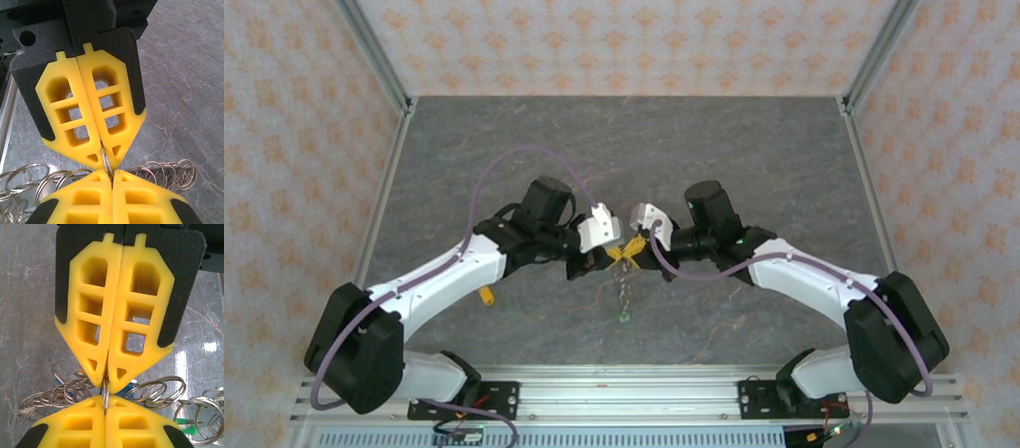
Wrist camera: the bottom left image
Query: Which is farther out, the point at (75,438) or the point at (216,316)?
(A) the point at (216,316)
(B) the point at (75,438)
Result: A
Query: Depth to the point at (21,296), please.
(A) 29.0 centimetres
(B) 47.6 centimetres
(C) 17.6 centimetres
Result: A
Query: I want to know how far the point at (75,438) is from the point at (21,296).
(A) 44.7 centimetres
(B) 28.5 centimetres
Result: B
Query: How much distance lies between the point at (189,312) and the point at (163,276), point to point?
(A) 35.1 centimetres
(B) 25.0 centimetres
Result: B
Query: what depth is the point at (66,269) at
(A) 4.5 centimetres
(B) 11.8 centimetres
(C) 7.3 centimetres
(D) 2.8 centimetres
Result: C
